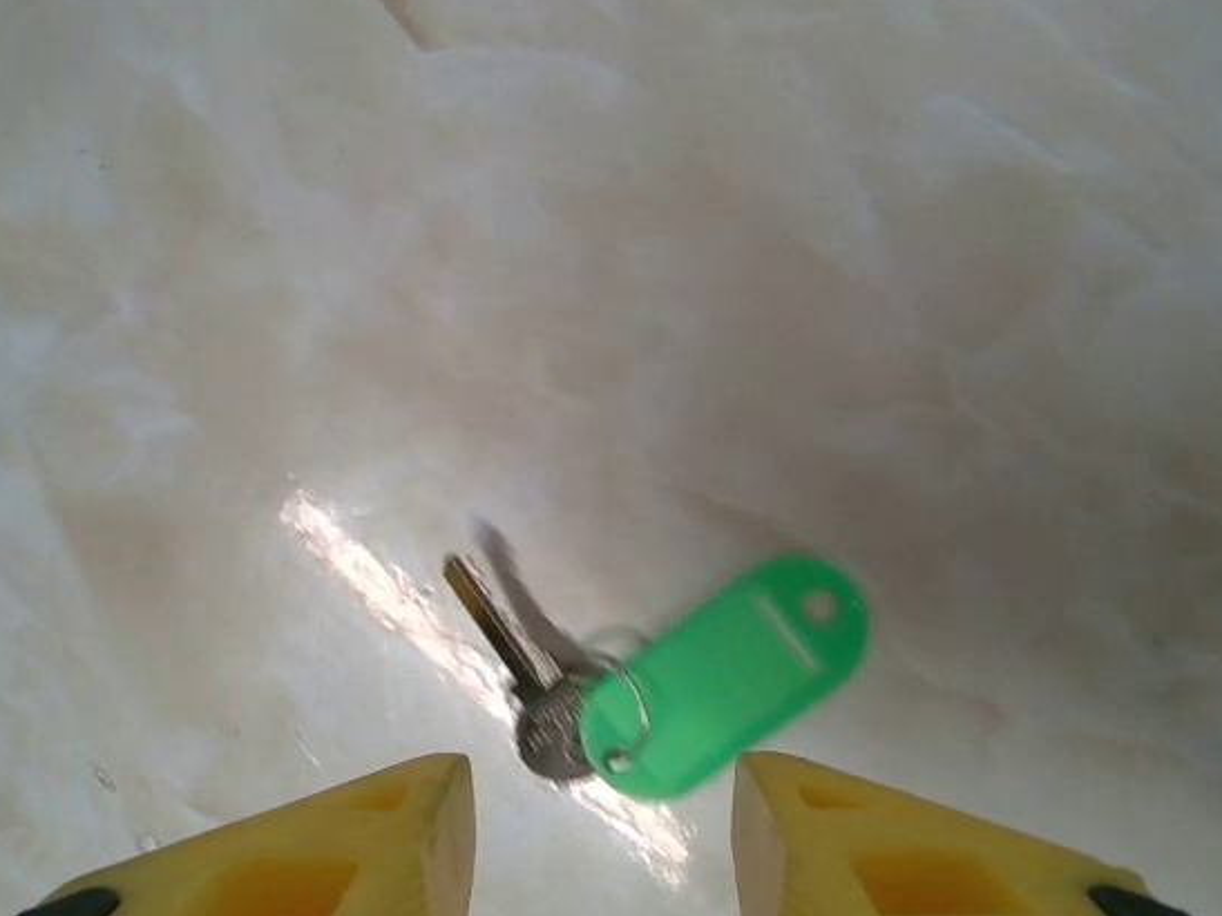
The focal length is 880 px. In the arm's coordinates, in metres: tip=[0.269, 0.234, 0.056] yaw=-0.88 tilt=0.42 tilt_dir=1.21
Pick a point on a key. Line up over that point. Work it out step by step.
Key: at (736, 675)
Spot straight below the gripper: (661, 669)
Error right in the picture ≈ 0.011 m
Error up in the picture ≈ 0.000 m
Picture right, in the arm's axes = (cos(yaw), sin(yaw)) = (cos(-0.88), sin(-0.88)) = (0.637, -0.771)
Picture up, in the arm's axes = (-sin(yaw), cos(yaw)) = (0.771, 0.637)
Move = error right × picture right + error up × picture up = 0.011 × (0.637, -0.771) + 0.000 × (0.771, 0.637) = (0.007, -0.008) m
Goal = tip + move = (0.269, 0.234) + (0.007, -0.008) = (0.276, 0.226) m
Length of the move = √(0.007² + (-0.008)²) = 0.011 m
Lined up already (within 0.02 m)? 0.011 < 0.02, so yes
